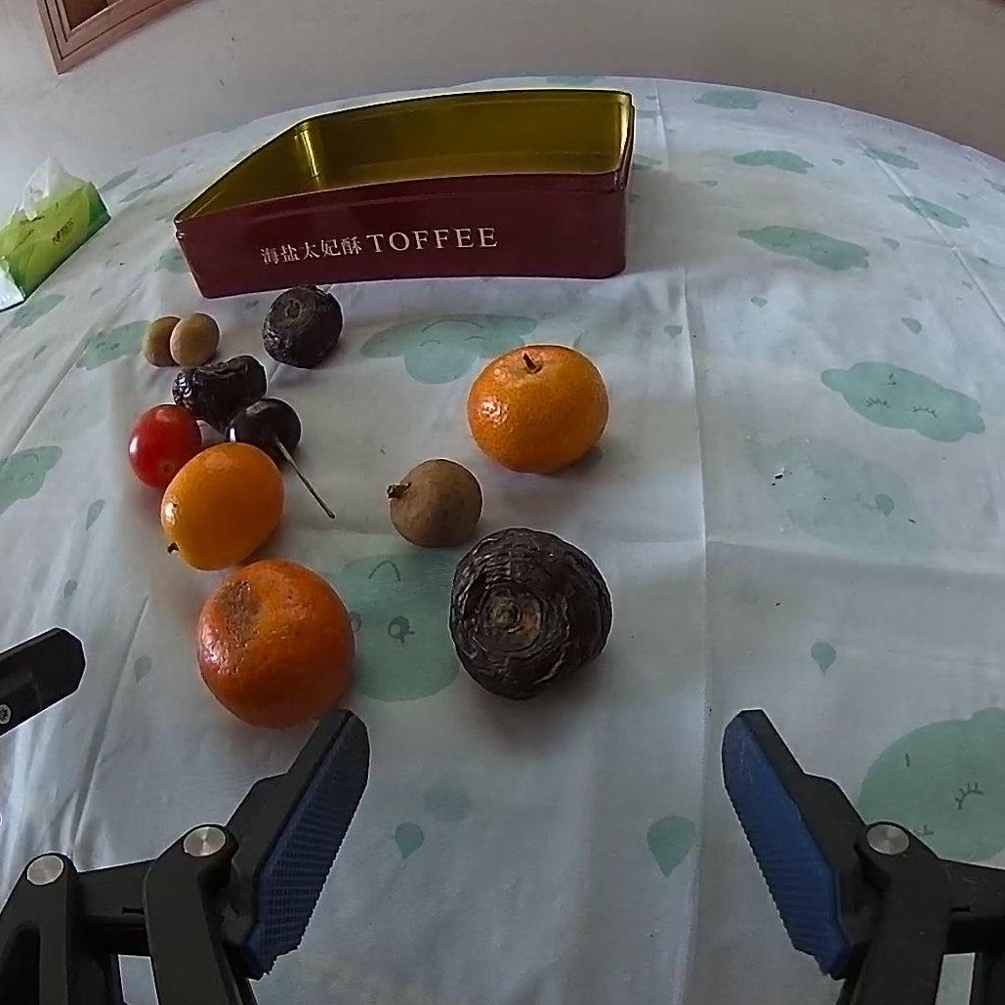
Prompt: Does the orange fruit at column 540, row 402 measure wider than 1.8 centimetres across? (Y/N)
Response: Y

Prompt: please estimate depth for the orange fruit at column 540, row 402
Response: 16.4 centimetres

